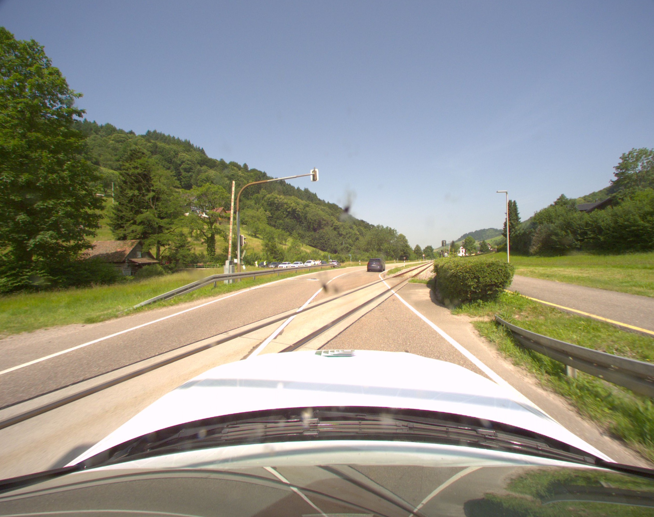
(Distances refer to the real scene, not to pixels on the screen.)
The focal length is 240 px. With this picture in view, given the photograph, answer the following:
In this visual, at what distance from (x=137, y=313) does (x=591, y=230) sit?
2904 inches

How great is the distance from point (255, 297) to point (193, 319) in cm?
321

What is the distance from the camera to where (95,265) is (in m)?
23.0

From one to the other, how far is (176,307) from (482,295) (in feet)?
28.9

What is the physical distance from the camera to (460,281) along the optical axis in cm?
674

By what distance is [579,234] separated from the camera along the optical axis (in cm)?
5308

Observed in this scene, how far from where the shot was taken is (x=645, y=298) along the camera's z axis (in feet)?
19.9

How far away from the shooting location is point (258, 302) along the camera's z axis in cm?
832

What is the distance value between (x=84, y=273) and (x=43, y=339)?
75.7 feet

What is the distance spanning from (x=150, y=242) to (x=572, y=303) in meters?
53.7

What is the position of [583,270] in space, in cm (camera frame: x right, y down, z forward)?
(1228, 67, 1192)

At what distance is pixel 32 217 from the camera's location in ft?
62.5

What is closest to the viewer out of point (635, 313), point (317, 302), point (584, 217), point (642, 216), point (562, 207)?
point (635, 313)

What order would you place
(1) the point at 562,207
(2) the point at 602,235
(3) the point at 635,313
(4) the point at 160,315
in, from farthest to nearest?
(1) the point at 562,207
(2) the point at 602,235
(4) the point at 160,315
(3) the point at 635,313

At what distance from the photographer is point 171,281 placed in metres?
25.1

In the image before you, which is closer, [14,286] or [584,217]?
[14,286]

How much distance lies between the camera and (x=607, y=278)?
9.03 meters

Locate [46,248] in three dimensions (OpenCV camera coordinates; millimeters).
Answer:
(-22157, -697, 19027)

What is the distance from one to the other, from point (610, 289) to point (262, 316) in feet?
34.0

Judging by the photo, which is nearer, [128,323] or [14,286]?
[128,323]

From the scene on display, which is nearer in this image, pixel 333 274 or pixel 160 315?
pixel 160 315

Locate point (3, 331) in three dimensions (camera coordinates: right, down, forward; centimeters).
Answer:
(-732, 165, 546)

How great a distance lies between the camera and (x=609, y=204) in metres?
59.2
